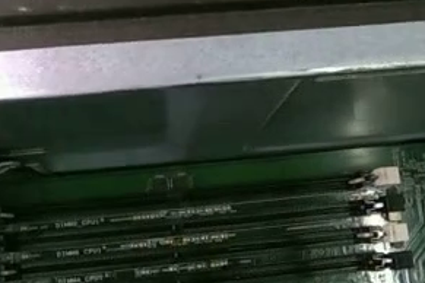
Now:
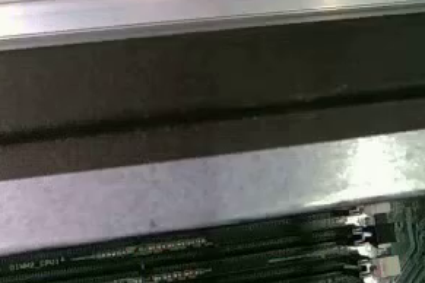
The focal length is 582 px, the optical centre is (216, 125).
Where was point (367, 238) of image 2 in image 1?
[379, 208]
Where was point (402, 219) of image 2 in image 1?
[412, 195]
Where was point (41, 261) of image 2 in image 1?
[83, 221]
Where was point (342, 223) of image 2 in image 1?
[356, 197]
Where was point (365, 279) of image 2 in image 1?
[376, 245]
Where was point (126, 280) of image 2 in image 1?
[158, 240]
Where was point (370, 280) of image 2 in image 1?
[381, 247]
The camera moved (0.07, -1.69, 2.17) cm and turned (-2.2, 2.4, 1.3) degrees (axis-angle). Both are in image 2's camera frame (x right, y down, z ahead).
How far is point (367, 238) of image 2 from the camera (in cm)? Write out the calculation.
In image 1: (379, 208)
Lens distortion: small
Without the rotation = (379, 208) rotated by (2.2, -2.4, -1.3) degrees = (354, 181)
Parallax in y = 181 - 238 = -57 px
Pixels from centre = 181 - 125 = 56 px
Depth = (focal length · move down - pixels from centre · move ahead) / parallax = (582 · (-1.69) - 56 · 2.17) / (-57) = (-983.58 - 121.52) / (-57) = -1105.1 / (-57) = 19.4 cm
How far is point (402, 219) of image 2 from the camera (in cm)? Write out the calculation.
In image 1: (412, 195)
Lens distortion: small
Without the rotation = (412, 195) rotated by (2.2, -2.4, -1.3) degrees = (386, 168)
Parallax in y = 168 - 219 = -51 px
Pixels from centre = 168 - 125 = 43 px
Depth = (focal length · move down - pixels from centre · move ahead) / parallax = (582 · (-1.69) - 43 · 2.17) / (-51) = (-983.58 - 93.31) / (-51) = -1076.89 / (-51) = 21.1 cm
